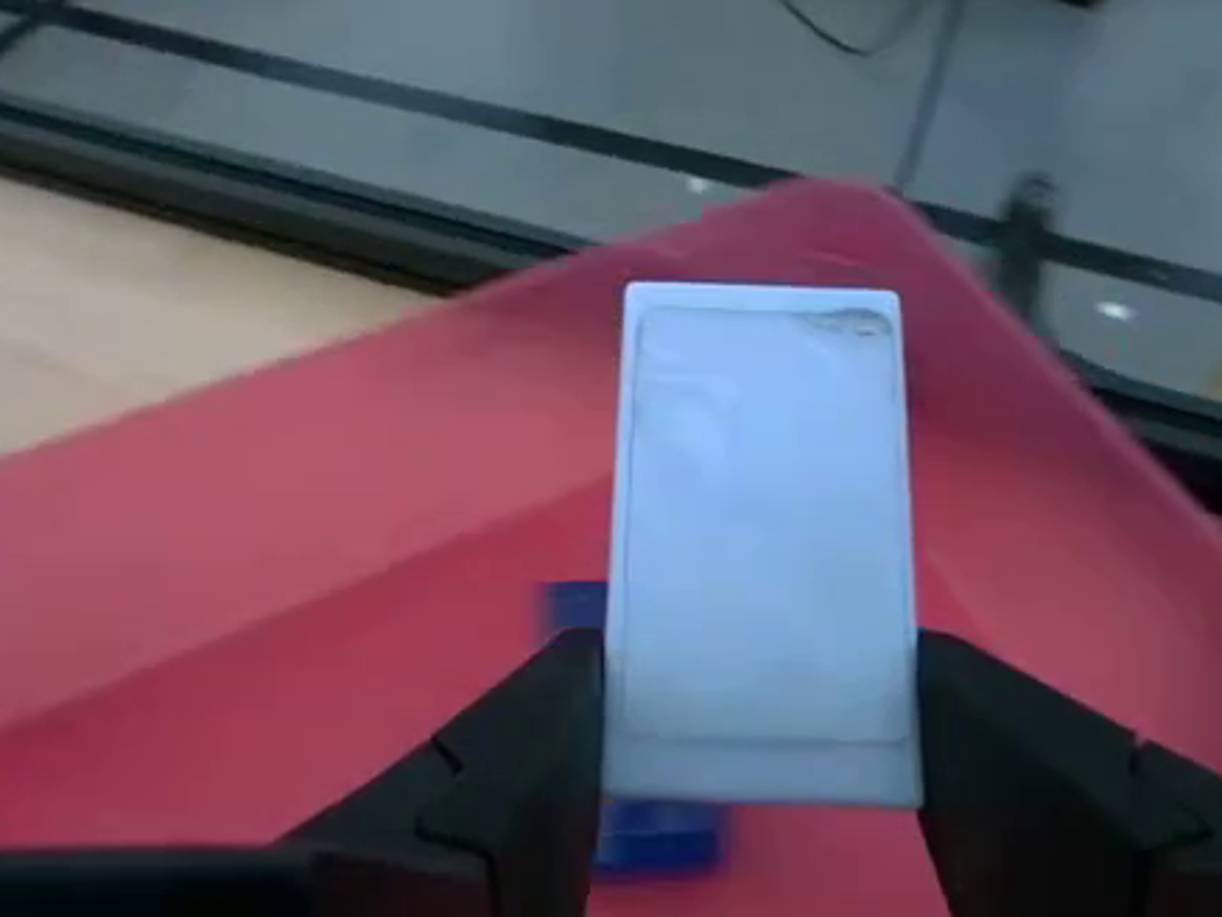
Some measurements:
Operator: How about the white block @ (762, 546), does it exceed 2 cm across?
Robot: Yes.
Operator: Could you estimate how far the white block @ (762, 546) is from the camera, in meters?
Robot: 0.100 m.
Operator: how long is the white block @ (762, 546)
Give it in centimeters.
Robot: 6.0 cm.
